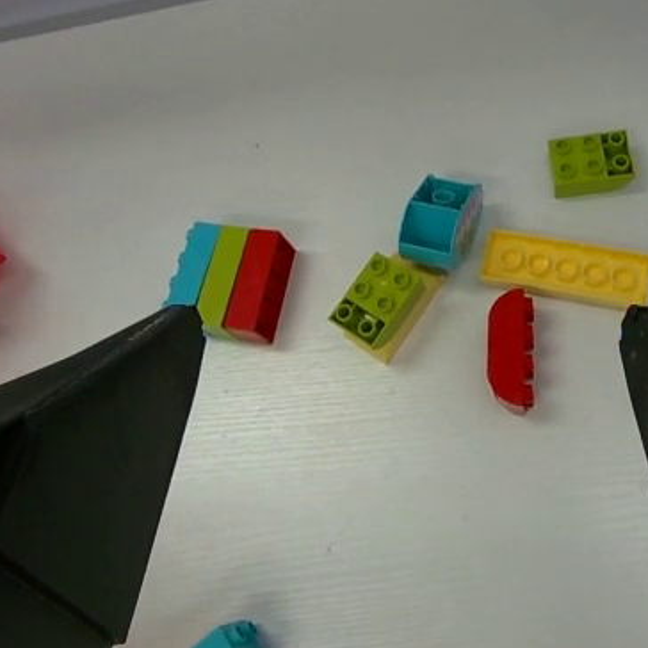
### Would it be false to say the green brick at (x=593, y=162) is to the left of the blue brick at (x=193, y=262) from the camera's view?
(A) no
(B) yes
(B) yes

### Which side of the green brick at (x=593, y=162) would I tap, right or left as seen in the image, to move it farther from the blue brick at (x=193, y=262)?
(A) left
(B) right
(A) left

### In top-left-origin pixel coordinates, is the y of the blue brick at (x=193, y=262) minus the y of the green brick at (x=593, y=162) negative or positive?
(A) positive
(B) negative
(A) positive

